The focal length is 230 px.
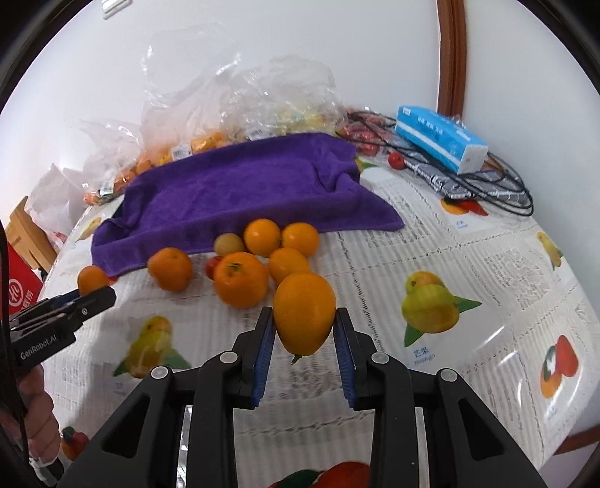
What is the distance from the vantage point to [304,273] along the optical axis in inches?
4.55

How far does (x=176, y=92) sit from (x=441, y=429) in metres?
0.39

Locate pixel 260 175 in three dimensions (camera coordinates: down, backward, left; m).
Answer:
(-0.118, -0.323, 0.064)

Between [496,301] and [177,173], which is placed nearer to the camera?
[496,301]

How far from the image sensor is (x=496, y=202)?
245 millimetres

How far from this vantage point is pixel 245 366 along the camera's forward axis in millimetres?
69

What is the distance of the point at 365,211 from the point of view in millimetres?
225

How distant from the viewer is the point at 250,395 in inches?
2.42

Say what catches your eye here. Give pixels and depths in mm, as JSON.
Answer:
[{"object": "yellow-orange fruit", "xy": [304, 314], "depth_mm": 99}]

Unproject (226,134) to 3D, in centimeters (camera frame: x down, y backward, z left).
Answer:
(-21.9, -36.1, 14.0)

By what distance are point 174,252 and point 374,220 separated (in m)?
0.20

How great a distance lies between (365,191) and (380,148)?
0.18m

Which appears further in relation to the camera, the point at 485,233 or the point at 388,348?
the point at 485,233

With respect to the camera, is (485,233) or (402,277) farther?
(485,233)

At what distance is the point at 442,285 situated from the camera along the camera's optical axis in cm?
17.9

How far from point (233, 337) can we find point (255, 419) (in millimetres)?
67

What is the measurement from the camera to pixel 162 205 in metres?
0.30

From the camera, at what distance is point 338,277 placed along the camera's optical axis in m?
0.20
